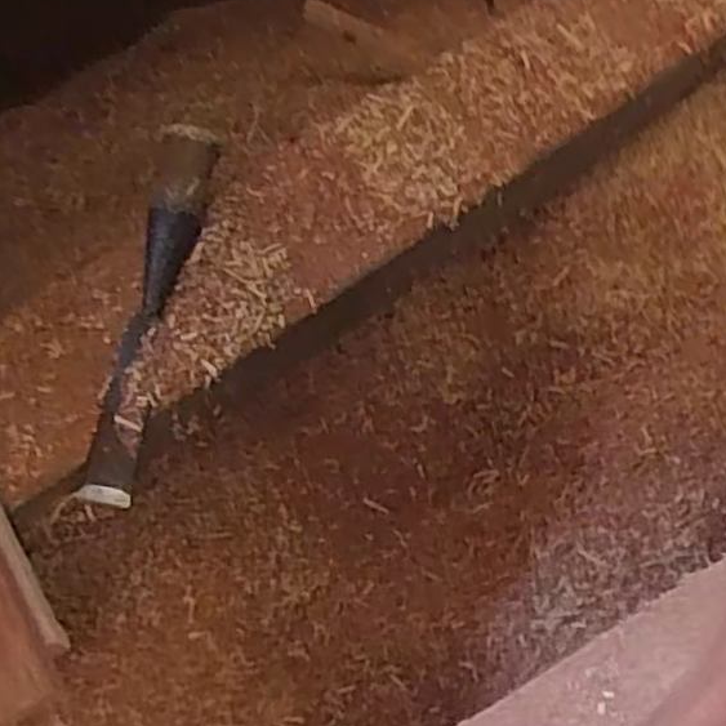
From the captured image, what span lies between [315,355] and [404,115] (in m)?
0.264

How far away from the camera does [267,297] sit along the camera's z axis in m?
0.556

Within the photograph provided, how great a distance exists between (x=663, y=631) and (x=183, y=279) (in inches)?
13.84

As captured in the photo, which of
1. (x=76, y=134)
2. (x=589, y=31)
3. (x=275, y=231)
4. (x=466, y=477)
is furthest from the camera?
(x=76, y=134)

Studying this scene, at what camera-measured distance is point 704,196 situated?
0.876m

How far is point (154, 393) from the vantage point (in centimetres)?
52.0

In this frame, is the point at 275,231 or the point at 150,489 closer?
the point at 275,231

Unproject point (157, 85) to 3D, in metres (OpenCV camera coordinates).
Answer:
(-0.263, -0.356, 1.126)

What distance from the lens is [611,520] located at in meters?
0.707

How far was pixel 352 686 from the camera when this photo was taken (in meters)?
0.690

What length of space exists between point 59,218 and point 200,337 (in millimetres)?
556

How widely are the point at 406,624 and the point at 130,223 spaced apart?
0.567 metres

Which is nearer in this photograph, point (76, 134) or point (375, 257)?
point (375, 257)

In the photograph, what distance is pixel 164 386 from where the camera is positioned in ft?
1.714

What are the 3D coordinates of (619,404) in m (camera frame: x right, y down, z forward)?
(0.209, 0.034, 0.712)

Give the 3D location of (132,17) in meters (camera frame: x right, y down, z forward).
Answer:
(-0.322, -0.482, 1.225)

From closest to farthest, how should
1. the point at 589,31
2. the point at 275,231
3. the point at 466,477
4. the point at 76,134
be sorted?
the point at 275,231 < the point at 589,31 < the point at 466,477 < the point at 76,134

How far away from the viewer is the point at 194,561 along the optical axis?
2.395ft

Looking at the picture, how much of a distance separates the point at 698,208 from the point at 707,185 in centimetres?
4.7

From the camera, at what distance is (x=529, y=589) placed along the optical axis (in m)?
0.703

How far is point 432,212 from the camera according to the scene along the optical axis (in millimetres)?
589

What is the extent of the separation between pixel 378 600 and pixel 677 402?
11.69 inches

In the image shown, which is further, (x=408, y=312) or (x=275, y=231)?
(x=408, y=312)
